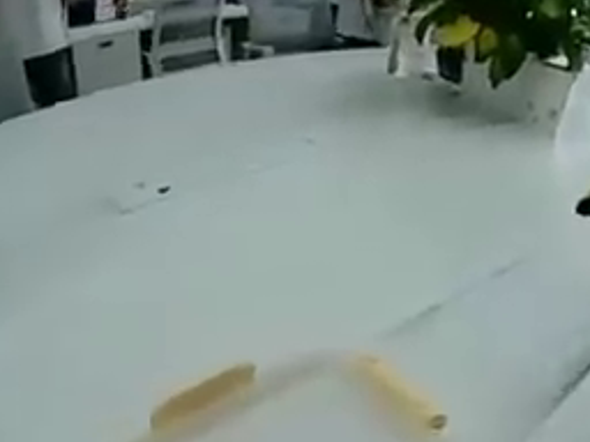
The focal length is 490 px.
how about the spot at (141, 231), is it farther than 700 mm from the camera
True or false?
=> False
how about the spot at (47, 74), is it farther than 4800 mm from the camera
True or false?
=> False
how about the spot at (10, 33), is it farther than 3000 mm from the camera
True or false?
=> False
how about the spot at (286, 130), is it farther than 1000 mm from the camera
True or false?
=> False
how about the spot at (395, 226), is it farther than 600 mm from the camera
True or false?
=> False
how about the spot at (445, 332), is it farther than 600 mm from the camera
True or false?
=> False
